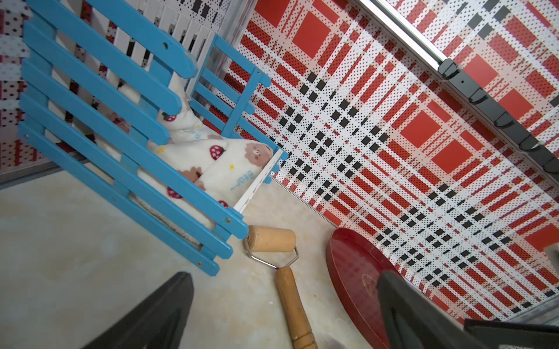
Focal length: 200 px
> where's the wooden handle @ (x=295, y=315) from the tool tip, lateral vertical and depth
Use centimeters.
Right 1.8cm, down 20.2cm, forward 9.7cm
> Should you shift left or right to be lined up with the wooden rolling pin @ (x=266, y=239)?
Left
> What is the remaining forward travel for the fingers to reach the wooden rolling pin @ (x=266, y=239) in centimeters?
18.4cm
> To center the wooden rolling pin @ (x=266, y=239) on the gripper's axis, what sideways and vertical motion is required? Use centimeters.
Left 2.6cm, down 15.4cm
